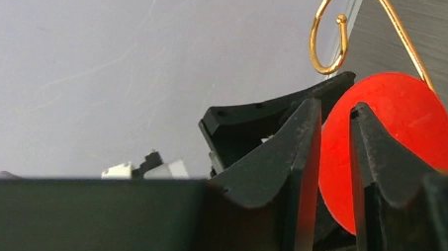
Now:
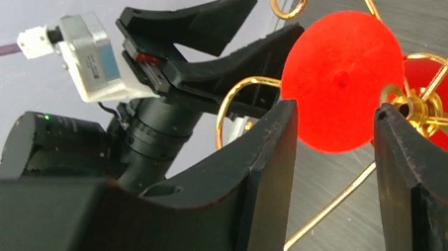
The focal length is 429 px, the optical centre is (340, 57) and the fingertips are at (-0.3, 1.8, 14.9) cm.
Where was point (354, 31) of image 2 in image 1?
[400, 95]
